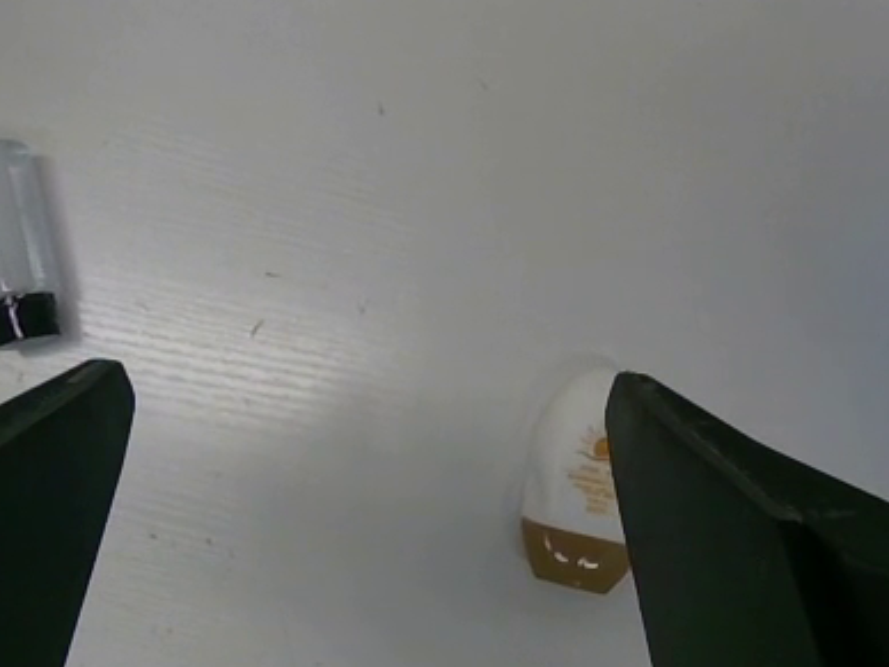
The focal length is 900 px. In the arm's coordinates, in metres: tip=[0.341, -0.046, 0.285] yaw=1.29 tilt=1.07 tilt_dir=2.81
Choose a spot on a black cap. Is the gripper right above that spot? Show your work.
Black cap: at (19, 317)
Where the gripper would land: (333, 427)
Gap right in the image ~ -0.137 m
Gap up in the image ~ 0.045 m
Image right, in the arm's axes = (cos(yaw), sin(yaw)) = (cos(1.29), sin(1.29)) = (0.277, 0.961)
Image up, in the arm's axes = (-sin(yaw), cos(yaw)) = (-0.961, 0.277)
Move = gap right * image right + gap up * image up = -0.137 * (0.277, 0.961) + 0.045 * (-0.961, 0.277) = (-0.081, -0.119) m
Target = tip + move = (0.341, -0.046) + (-0.081, -0.119) = (0.260, -0.165) m
Distance to move = sqrt((-0.081)**2 + (-0.119)**2) = 0.144 m
Lined up (within 0.02 m)? 0.144 >= 0.02, so no
